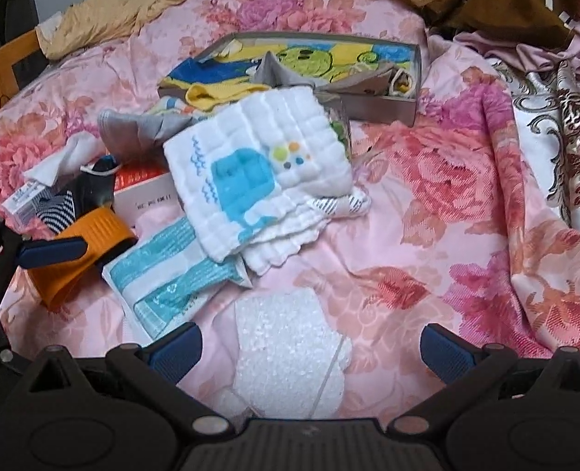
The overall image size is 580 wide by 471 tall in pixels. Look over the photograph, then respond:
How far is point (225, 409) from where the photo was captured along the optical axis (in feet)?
0.479

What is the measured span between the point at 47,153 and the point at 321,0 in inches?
22.45

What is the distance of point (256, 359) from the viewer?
169 millimetres

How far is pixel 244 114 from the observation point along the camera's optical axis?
235 millimetres

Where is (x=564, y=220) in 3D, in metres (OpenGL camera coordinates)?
(0.236, 0.015, -0.225)

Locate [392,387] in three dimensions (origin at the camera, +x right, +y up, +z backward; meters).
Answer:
(0.056, -0.084, -0.170)

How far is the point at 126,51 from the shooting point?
1.908 ft

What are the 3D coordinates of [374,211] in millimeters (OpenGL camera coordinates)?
(66, 19, -262)

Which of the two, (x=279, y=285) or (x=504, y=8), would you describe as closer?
(x=279, y=285)

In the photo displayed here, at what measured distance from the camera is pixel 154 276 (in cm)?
21.6

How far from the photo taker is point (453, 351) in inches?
3.88

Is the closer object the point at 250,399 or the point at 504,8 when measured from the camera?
the point at 250,399

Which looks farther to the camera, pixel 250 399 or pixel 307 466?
pixel 250 399

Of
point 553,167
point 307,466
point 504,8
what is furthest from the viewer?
point 504,8

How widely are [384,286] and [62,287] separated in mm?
238

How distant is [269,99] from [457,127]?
0.770 ft

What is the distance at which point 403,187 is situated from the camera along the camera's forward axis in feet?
0.889

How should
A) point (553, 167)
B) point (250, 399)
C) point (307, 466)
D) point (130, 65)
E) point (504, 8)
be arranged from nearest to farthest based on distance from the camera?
point (307, 466), point (250, 399), point (553, 167), point (504, 8), point (130, 65)

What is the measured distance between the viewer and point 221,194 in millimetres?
223

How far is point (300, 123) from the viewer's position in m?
0.227

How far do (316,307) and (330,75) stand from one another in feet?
1.315

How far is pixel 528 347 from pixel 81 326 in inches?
11.37

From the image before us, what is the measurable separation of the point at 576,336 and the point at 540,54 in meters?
0.409
